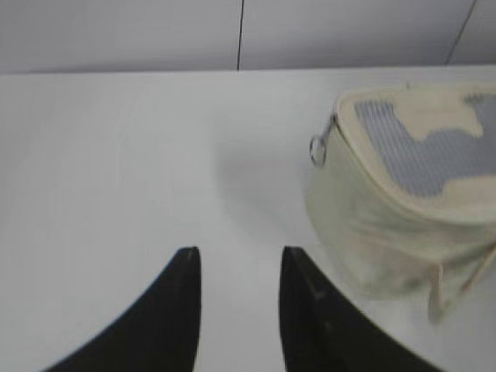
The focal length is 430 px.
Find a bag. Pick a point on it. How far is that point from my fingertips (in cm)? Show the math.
Where the fingertips would meet: pixel (240, 287), depth ~ 12.0 cm
Bag: pixel (390, 218), depth ~ 33.9 cm
Ahead = object depth - fingertip depth = 33.9 - 12.0 = 21.9 cm
Right of the fingertips ~ 12.2 cm
Down from the fingertips ~ 1.0 cm
Straight-line distance = sqrt(ahead**2 + right**2 + down**2) = sqrt(21.9**2 + 12.2**2 + 1.0**2) = 25.1 cm
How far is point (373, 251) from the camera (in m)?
0.38
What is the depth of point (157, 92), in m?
0.63
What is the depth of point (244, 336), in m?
0.38
